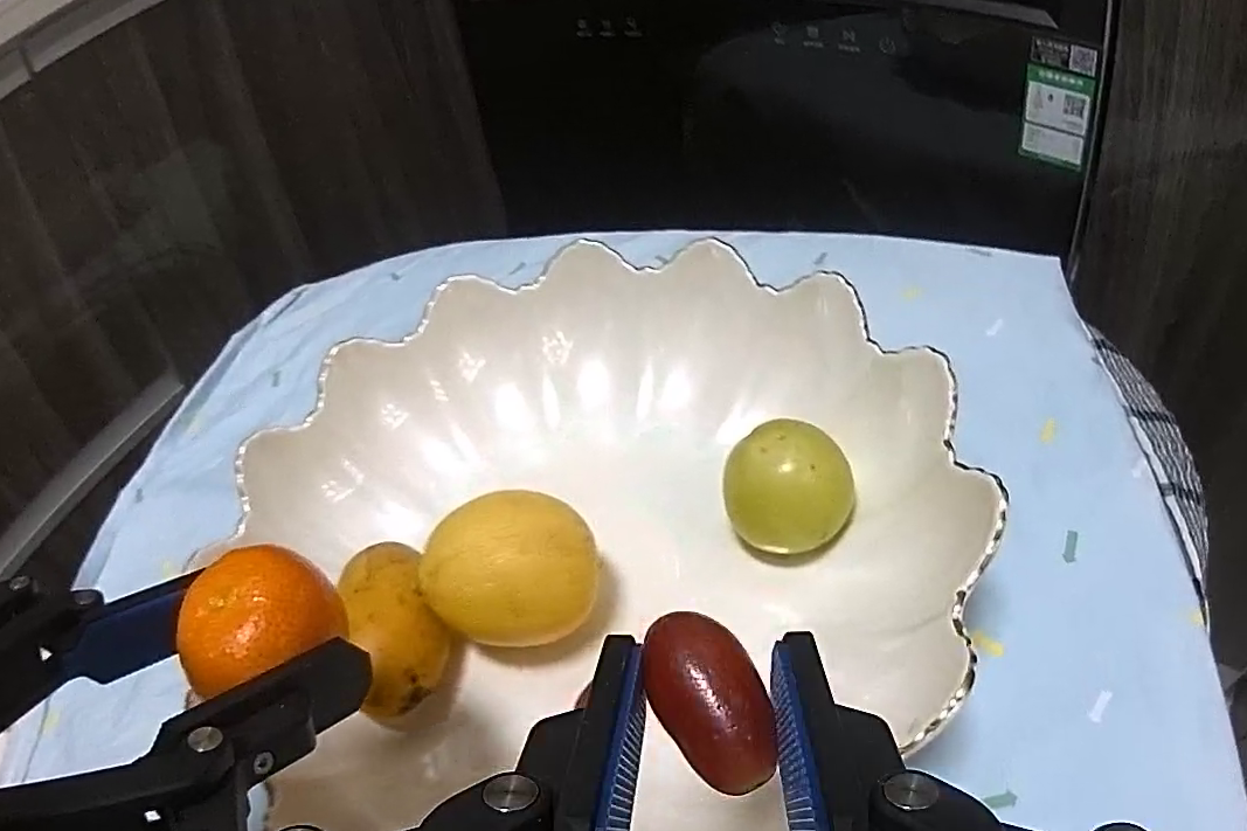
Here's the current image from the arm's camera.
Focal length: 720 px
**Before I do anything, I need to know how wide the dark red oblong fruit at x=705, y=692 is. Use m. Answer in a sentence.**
The real width of the dark red oblong fruit at x=705, y=692 is roughly 0.02 m.

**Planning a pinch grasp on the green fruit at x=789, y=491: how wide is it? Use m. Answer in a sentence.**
The real width of the green fruit at x=789, y=491 is roughly 0.05 m.

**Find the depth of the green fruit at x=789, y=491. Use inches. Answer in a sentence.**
The green fruit at x=789, y=491 is at a depth of 10 in.

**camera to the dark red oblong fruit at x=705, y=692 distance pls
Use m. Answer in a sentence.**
The z-distance from the camera to the dark red oblong fruit at x=705, y=692 is 0.11 m.

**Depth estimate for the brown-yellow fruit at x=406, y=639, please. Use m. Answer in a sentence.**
From the viewpoint of this photo, the brown-yellow fruit at x=406, y=639 is 0.22 m away.

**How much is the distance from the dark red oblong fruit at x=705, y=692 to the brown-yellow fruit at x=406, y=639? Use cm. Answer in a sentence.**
The dark red oblong fruit at x=705, y=692 and the brown-yellow fruit at x=406, y=639 sit about 15 cm from each other.

